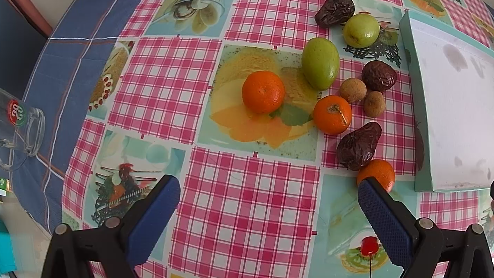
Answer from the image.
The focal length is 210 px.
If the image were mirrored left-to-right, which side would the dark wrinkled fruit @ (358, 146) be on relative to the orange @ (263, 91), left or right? left
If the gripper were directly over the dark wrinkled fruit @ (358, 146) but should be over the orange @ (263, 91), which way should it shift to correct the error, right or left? left
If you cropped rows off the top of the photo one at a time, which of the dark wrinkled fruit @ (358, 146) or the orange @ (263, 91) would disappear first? the orange
